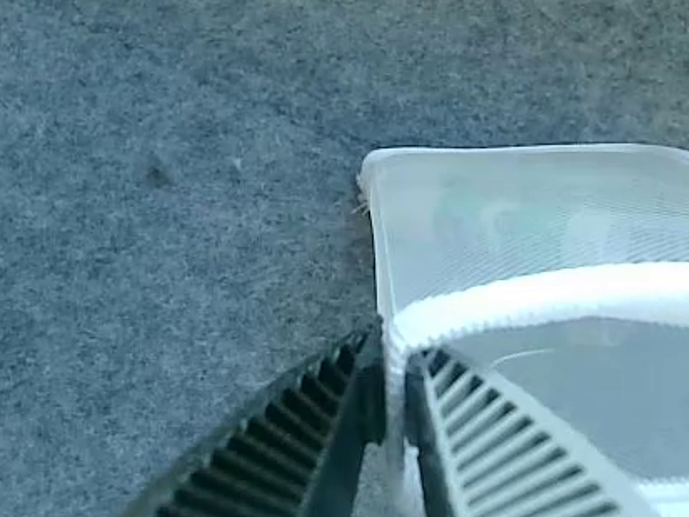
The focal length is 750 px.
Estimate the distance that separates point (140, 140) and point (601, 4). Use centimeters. around 21.5 cm
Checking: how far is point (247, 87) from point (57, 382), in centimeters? around 14.5 cm
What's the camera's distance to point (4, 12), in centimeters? around 36.3 cm
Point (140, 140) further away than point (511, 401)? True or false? true
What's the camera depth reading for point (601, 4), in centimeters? around 33.2 cm
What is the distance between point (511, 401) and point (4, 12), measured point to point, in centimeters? around 33.9 cm
